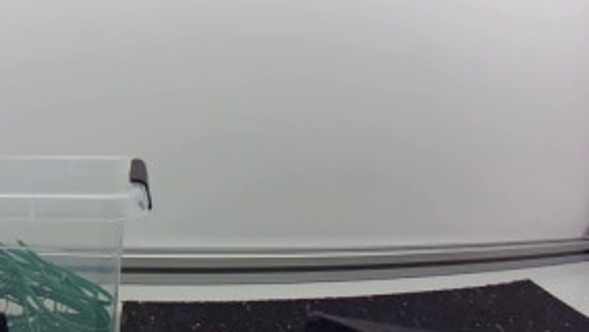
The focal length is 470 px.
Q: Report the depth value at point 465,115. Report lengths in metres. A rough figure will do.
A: 0.74
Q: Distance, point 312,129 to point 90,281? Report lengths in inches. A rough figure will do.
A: 17
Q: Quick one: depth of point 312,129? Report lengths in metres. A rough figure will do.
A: 0.66
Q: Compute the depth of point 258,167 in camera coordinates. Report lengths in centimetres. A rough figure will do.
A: 64
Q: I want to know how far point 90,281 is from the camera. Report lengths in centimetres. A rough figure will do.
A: 28
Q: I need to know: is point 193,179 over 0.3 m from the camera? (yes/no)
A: Yes
